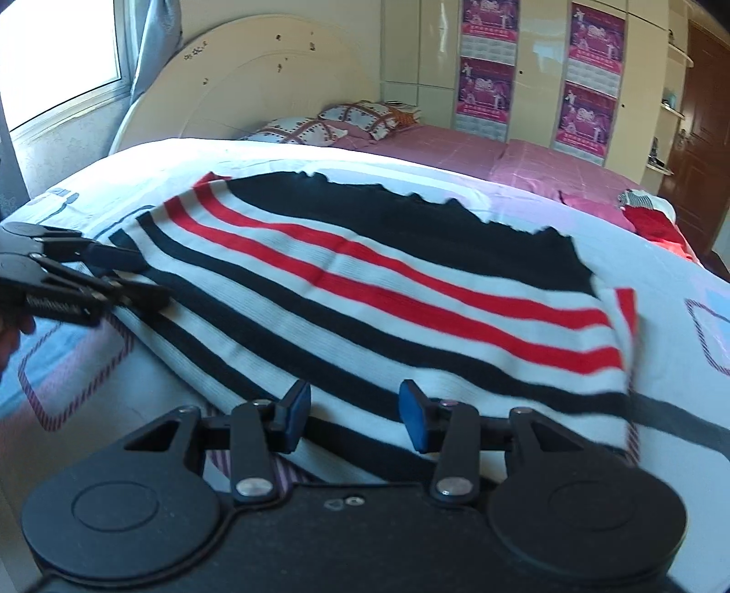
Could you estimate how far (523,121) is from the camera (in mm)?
1892

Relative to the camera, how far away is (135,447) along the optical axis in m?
0.07

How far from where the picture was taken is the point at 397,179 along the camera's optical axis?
396 mm

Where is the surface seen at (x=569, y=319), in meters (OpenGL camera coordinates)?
(0.140, -0.004, -0.195)

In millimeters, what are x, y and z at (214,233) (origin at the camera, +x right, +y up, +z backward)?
(-128, 71, -278)

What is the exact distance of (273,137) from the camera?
109.0cm

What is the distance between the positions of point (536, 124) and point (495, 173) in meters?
1.28

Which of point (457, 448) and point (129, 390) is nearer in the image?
point (457, 448)

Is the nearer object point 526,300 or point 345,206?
point 526,300

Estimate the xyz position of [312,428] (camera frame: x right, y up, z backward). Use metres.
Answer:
(-0.022, -0.055, -0.156)

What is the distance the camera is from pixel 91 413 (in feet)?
0.54

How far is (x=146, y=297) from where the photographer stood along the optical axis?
0.615 ft

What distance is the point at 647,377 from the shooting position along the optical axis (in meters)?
0.18

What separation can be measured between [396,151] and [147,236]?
1.33m

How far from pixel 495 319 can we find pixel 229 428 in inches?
6.62

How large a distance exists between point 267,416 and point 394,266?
15.8 centimetres

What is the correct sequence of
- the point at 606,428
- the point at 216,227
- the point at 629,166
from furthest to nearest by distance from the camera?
1. the point at 629,166
2. the point at 216,227
3. the point at 606,428

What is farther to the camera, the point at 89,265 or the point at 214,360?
the point at 89,265

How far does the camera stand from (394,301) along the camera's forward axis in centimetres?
20.8

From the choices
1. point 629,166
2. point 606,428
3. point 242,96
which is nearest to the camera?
point 606,428

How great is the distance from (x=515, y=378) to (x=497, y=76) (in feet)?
8.06

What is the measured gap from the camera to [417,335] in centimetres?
19.0

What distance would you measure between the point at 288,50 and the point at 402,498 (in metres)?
1.80
